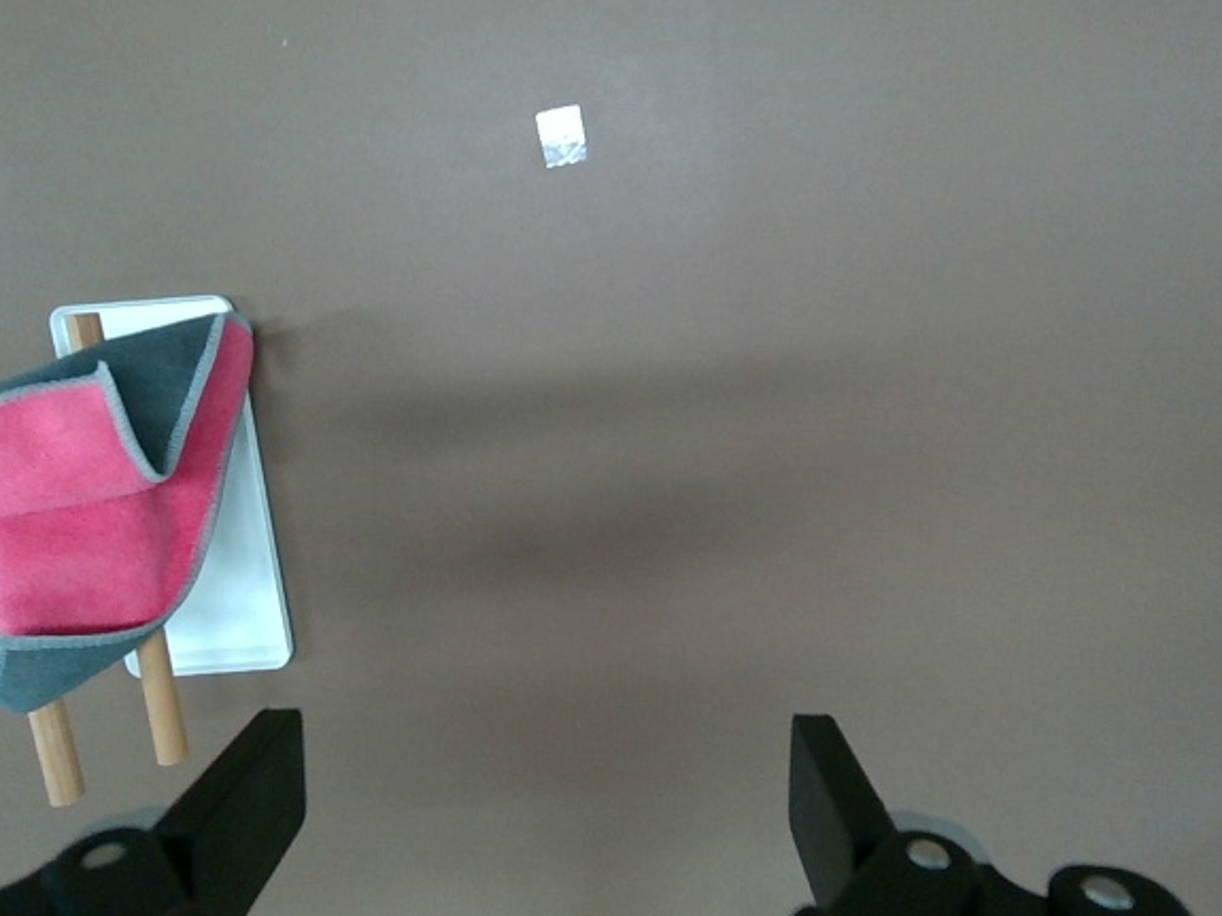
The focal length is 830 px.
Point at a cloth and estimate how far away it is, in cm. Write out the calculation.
Location: (79, 464)
Edge pixels: (72, 356), (152, 632)
Size in pixels = √((152 - 72)² + (632 - 356)²) = 287 px
Actual size ≈ 14.0 cm
Distance = focal length × actual size / size in pixels = 830 × 14.0 / 287 = 40.5 cm
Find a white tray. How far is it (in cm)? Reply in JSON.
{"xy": [230, 628], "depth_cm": 53.0}
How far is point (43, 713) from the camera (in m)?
0.399
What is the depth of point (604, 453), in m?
0.514
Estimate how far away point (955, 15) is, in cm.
46.2
